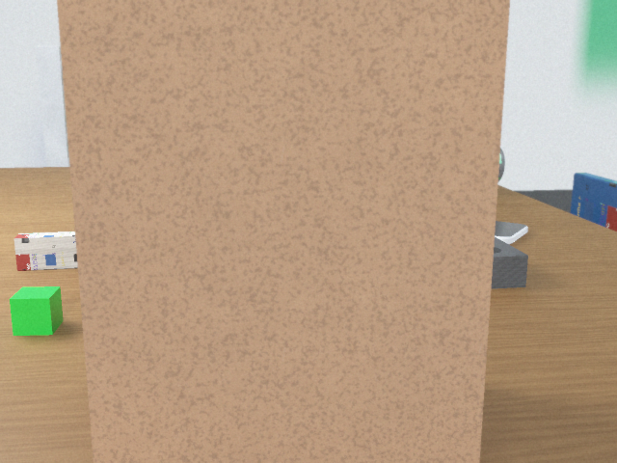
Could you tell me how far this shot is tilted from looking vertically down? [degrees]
77°
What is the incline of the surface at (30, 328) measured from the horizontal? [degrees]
90°
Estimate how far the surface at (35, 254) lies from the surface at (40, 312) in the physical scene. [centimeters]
16.3 cm
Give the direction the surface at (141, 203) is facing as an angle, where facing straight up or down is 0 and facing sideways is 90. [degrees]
90°
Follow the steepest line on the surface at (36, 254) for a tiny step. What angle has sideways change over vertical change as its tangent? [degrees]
0°
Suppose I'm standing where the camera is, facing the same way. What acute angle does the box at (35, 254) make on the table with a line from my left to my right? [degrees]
11°
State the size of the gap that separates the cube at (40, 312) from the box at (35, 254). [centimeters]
13.2 cm
